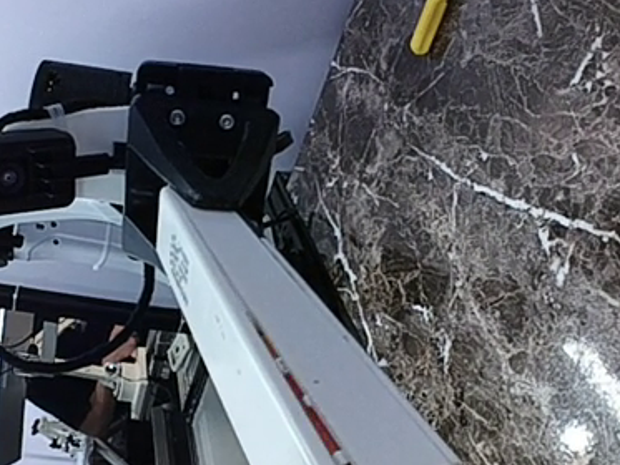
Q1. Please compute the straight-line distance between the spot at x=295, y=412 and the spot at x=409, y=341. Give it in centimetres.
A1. Roughly 38.0 centimetres in a straight line.

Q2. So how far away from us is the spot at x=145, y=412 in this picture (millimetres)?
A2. About 1477 millimetres.

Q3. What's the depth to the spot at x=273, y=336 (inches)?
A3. 5.1 inches from the camera.

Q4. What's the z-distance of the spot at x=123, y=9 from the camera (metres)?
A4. 0.658 metres from the camera.

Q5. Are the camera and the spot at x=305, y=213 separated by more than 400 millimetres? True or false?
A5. True.

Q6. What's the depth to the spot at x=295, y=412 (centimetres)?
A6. About 11.0 centimetres.

